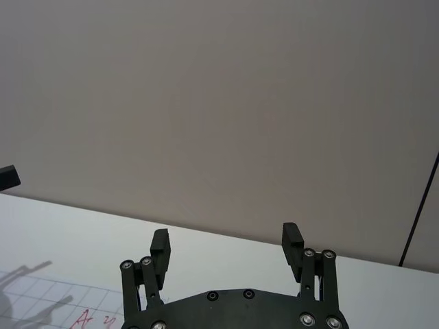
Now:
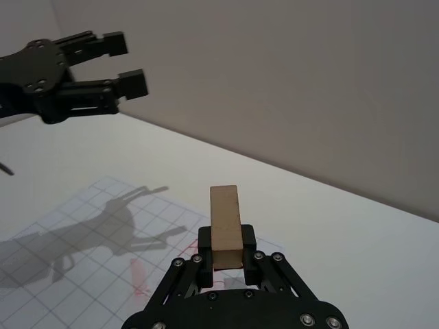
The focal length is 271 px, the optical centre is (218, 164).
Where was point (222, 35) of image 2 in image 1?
[97, 122]
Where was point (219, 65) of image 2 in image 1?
[97, 146]
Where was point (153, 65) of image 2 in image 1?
[30, 146]
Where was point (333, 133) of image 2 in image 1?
[197, 194]
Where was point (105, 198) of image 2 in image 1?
out of view
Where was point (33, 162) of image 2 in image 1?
out of view
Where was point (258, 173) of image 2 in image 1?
[142, 235]
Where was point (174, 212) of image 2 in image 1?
[60, 290]
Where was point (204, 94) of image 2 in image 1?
[86, 170]
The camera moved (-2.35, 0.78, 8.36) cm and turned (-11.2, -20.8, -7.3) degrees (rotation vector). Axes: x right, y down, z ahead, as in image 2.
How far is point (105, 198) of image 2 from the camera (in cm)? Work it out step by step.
Match in image 1: out of view, so can't triangulate
Depth by eye ≈ 37.4 cm
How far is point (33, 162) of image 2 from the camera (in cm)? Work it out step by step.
Match in image 1: out of view, so can't triangulate
Depth by eye ≈ 46.0 cm
